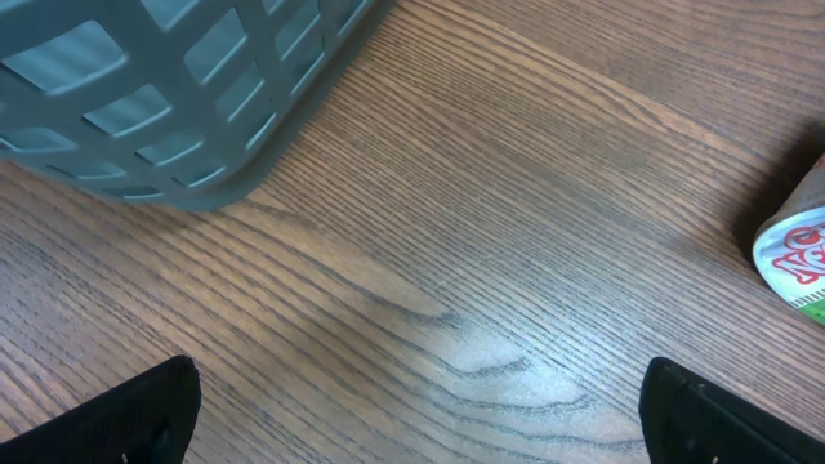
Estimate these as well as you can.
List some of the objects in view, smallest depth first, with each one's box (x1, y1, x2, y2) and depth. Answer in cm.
1. gray plastic basket: [0, 0, 392, 210]; 12.6 cm
2. cylindrical snack can: [753, 155, 825, 324]; 17.6 cm

